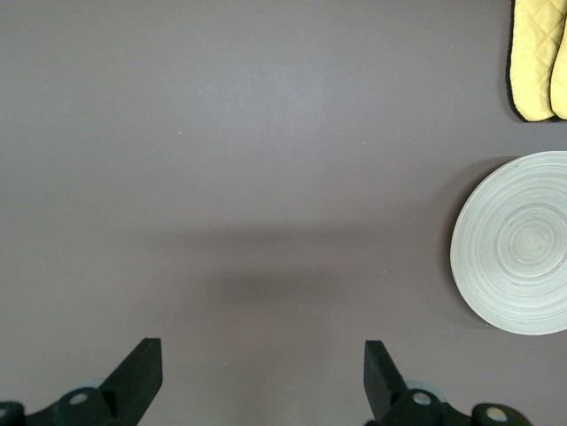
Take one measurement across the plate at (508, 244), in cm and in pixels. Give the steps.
Real size ≈ 27.4 cm
Edge pixels: (508, 162), (508, 331)
Apparent size = 331 - 162 = 169 px
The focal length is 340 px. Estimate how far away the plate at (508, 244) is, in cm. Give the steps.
Distance from the camera = focal length × real size / apparent size = 340 × 27.4 / 169 = 55.1 cm
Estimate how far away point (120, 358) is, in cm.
57.9
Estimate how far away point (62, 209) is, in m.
0.534
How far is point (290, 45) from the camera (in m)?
0.504
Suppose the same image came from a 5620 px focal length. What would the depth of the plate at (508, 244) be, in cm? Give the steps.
Distance from the camera = focal length × real size / apparent size = 5620 × 27.4 / 169 = 911.2 cm
